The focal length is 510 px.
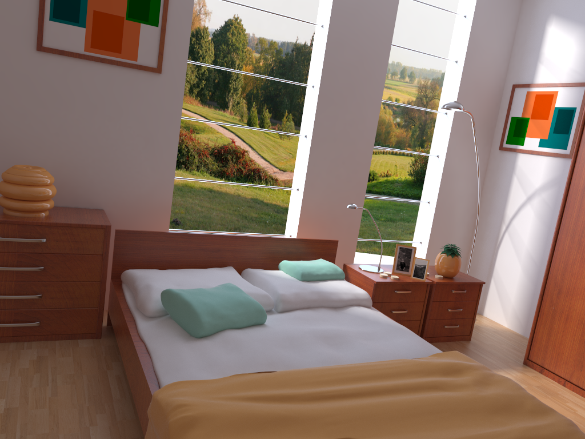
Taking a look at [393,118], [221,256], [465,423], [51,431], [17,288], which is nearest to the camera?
[465,423]

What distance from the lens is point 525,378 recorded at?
3017mm

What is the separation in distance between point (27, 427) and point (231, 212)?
374 cm

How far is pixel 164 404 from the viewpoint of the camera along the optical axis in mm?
1591

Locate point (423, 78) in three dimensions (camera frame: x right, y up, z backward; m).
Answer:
(1.46, 1.58, -5.67)

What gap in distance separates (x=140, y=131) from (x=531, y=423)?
2419 mm

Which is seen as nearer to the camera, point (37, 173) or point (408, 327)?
point (37, 173)

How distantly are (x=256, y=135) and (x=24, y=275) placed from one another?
332 centimetres

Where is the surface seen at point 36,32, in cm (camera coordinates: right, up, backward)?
(-132, 97, -262)

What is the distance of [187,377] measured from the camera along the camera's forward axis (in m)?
1.79

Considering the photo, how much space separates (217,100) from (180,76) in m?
2.27

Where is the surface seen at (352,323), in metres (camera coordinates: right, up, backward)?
(0.31, -0.54, -2.63)

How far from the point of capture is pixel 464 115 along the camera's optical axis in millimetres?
3958

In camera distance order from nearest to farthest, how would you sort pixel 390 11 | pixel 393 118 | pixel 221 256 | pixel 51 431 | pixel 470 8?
pixel 51 431 → pixel 221 256 → pixel 390 11 → pixel 470 8 → pixel 393 118

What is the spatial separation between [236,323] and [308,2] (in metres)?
4.12

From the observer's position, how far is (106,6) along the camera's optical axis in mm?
2731

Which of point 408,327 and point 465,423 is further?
point 408,327

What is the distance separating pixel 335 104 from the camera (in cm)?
345

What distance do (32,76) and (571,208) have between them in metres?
3.11

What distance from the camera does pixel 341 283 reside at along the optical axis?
2.96m

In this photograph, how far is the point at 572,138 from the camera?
3509mm

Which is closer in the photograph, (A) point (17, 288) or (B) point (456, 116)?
(A) point (17, 288)

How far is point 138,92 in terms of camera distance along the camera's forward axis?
290 cm
